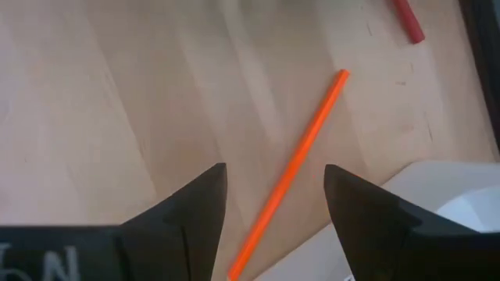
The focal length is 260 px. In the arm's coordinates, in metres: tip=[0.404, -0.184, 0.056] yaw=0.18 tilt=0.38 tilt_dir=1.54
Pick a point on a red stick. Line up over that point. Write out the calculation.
Red stick: at (410, 23)
Spot straight below the gripper: (258, 168)
Gap right in the image ≈ 0.102 m
Gap up in the image ≈ 0.097 m
Image right, in the arm's axes = (cos(yaw), sin(yaw)) = (cos(0.18), sin(0.18)) = (0.984, 0.179)
Image up, in the arm's axes = (-sin(yaw), cos(yaw)) = (-0.179, 0.984)
Move = gap right · image right + gap up · image up = 0.102 · (0.984, 0.179) + 0.097 · (-0.179, 0.984) = (0.083, 0.114) m
Target = tip + move = (0.404, -0.184) + (0.083, 0.114) = (0.487, -0.070) m
Length of the move = √(0.083² + 0.114²) = 0.141 m
Lined up before moving (within 0.02 m)? 0.141 ≥ 0.02, so no
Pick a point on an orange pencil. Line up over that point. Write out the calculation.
Orange pencil: at (298, 159)
Spot straight below the gripper: (258, 168)
Gap right in the image ≈ 0.026 m
Gap up in the image ≈ 0.005 m
Image right, in the arm's axes = (cos(yaw), sin(yaw)) = (cos(0.18), sin(0.18)) = (0.984, 0.179)
Image up, in the arm's axes = (-sin(yaw), cos(yaw)) = (-0.179, 0.984)
Move = gap right · image right + gap up · image up = 0.026 · (0.984, 0.179) + 0.005 · (-0.179, 0.984) = (0.025, 0.010) m
Target = tip + move = (0.404, -0.184) + (0.025, 0.010) = (0.429, -0.174) m
Length of the move = √(0.025² + 0.010²) = 0.027 m
Lined up before moving (within 0.02 m)? 0.027 ≥ 0.02, so no
